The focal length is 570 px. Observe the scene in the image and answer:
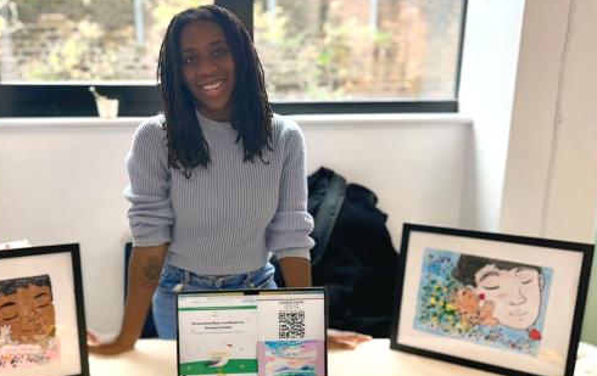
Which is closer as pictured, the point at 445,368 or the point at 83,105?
the point at 445,368

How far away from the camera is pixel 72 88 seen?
2.00 metres

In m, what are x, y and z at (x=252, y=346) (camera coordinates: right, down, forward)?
(-0.08, 0.29, 1.02)

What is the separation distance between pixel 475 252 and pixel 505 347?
194mm

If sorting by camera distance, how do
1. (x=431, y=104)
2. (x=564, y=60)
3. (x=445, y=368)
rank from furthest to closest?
1. (x=431, y=104)
2. (x=564, y=60)
3. (x=445, y=368)

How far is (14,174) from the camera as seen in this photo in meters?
1.87

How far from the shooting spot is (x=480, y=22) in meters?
2.07

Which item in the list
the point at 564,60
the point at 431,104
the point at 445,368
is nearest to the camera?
the point at 445,368

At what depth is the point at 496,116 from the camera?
6.37ft

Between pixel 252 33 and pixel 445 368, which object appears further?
pixel 252 33

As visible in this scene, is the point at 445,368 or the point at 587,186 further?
the point at 587,186

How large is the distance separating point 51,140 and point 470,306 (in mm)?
1421

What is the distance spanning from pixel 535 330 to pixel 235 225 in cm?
62

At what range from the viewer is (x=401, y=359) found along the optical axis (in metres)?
1.20

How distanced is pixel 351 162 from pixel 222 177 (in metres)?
0.96

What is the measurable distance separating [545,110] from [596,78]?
164 mm

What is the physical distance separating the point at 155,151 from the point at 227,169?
6.0 inches

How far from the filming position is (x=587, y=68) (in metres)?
1.82

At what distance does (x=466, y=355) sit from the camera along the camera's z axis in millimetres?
1178

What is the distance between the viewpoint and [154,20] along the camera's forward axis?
2.06 meters

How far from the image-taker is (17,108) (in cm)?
198

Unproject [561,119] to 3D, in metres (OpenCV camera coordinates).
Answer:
(0.80, -0.21, 1.85)

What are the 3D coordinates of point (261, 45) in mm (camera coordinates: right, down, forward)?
(-141, -527, 2147)
